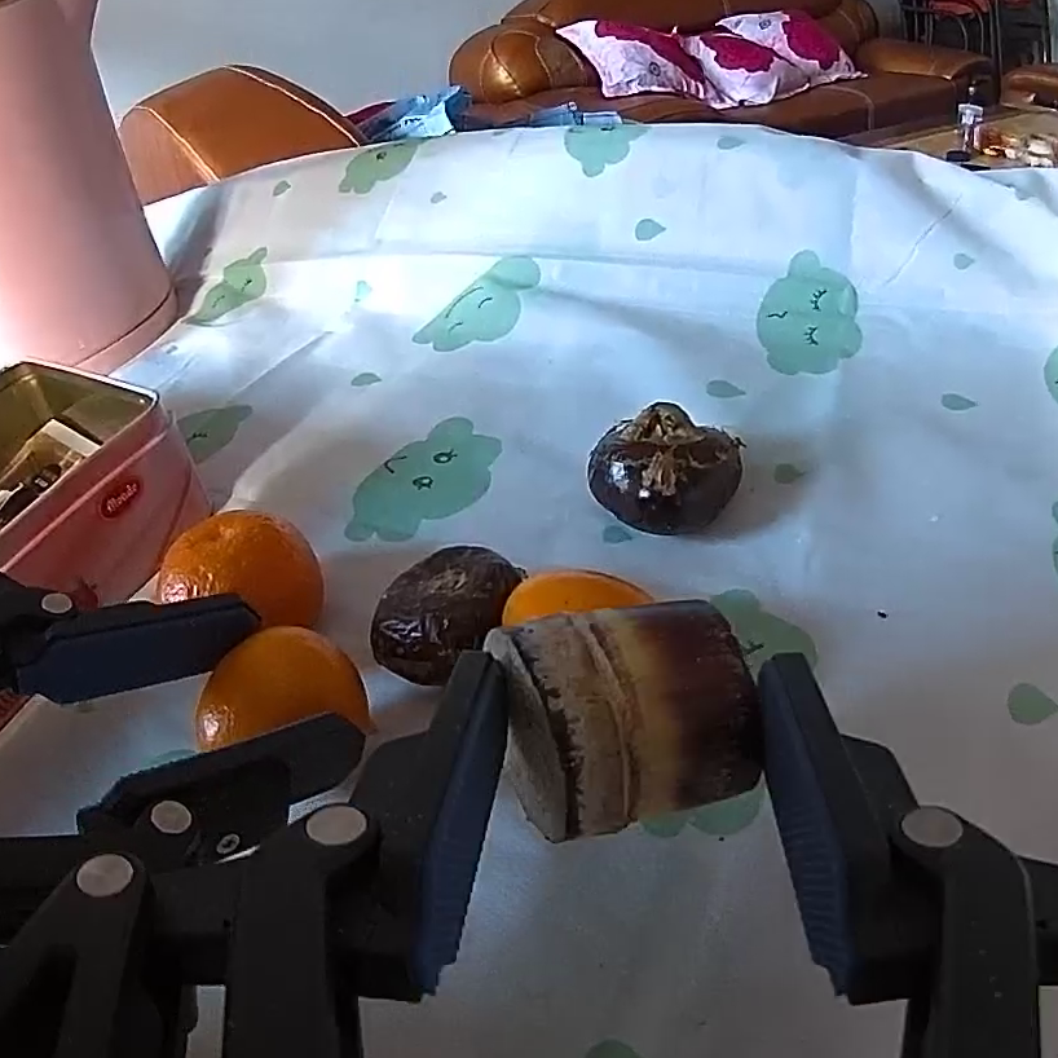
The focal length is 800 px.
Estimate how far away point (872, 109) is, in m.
2.47
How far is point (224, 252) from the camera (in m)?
0.43
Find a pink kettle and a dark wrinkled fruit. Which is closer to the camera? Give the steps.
Pink kettle: pixel (38, 234), depth ≈ 31.6 cm
Dark wrinkled fruit: pixel (440, 608), depth ≈ 17.8 cm
Compare the depths: 17.8 < 31.6
Answer: dark wrinkled fruit
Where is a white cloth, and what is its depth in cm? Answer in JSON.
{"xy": [886, 317], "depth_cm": 31.3}
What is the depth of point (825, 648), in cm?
18.8
